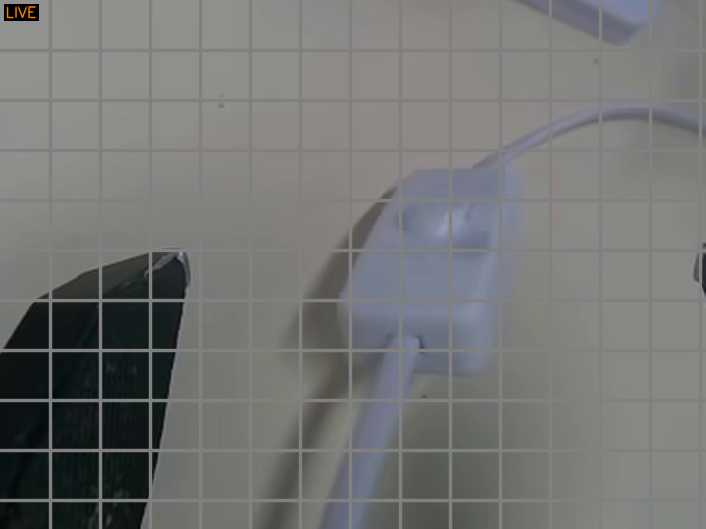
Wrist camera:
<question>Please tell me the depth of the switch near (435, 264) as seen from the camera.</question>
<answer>13.9 cm</answer>
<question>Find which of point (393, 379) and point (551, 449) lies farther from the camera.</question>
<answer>point (551, 449)</answer>
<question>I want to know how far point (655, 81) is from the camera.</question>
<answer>27.4 cm</answer>
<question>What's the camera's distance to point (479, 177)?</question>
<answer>16.4 cm</answer>
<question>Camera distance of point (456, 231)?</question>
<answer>14.6 cm</answer>
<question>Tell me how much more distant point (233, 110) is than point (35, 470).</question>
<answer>11.3 cm</answer>
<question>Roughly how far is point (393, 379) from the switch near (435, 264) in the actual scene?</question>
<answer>2.3 cm</answer>
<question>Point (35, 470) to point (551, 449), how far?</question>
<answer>11.2 cm</answer>
